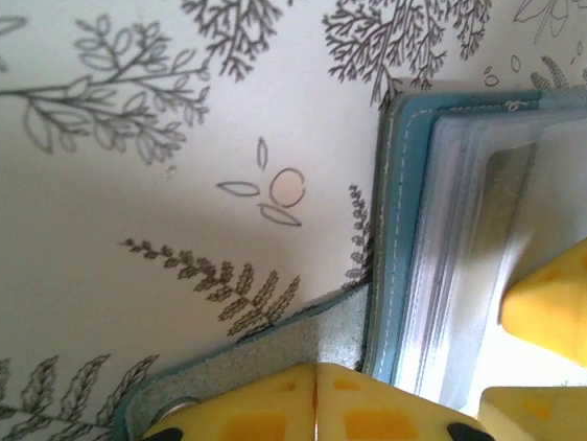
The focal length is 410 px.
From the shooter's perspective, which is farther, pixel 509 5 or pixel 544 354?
pixel 544 354

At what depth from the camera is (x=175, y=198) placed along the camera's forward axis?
2.42 inches

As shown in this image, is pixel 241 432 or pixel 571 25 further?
pixel 571 25

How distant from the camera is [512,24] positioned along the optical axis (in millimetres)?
95

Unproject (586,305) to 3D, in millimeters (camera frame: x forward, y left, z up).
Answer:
(105, -79, -23)

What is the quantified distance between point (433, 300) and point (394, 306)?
0.012 metres

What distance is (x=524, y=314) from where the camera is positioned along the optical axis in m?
0.116

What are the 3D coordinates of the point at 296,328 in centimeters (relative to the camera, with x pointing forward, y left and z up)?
(8.4, -0.1, -2.3)

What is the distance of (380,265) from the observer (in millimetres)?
92

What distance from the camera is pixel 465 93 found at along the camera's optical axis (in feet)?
0.293

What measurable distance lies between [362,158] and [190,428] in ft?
0.188

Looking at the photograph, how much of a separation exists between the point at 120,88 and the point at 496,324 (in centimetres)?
12.0

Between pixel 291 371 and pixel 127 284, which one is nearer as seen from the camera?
pixel 127 284

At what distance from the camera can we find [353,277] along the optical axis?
9.1 centimetres

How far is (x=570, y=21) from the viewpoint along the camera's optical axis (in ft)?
0.362

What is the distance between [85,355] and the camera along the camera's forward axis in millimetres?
61

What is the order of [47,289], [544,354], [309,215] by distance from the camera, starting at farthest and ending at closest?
1. [544,354]
2. [309,215]
3. [47,289]

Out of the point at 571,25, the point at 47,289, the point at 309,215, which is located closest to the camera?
the point at 47,289

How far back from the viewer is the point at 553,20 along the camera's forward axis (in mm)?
105

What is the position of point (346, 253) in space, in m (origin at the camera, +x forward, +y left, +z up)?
(0.087, -0.011, -0.007)

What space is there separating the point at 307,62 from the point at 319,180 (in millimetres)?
21

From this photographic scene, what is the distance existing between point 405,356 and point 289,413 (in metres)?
0.047
